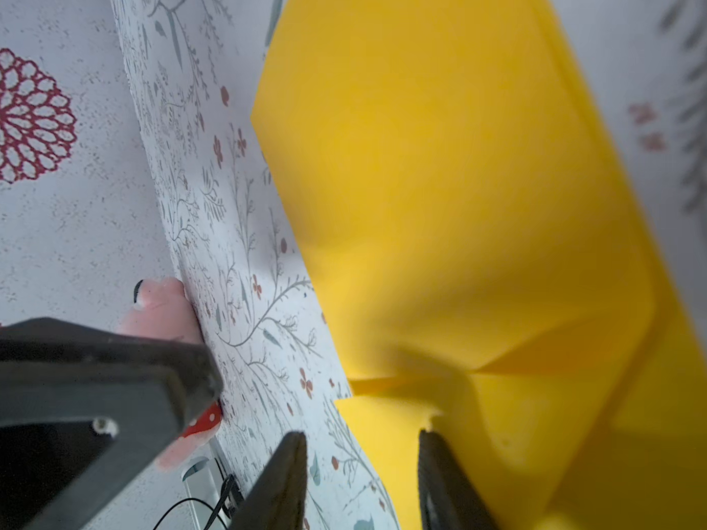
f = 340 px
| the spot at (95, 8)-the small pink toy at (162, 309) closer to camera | The small pink toy at (162, 309). |
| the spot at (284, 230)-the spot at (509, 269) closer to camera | The spot at (509, 269). |
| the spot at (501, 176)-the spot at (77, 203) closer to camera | The spot at (501, 176). |
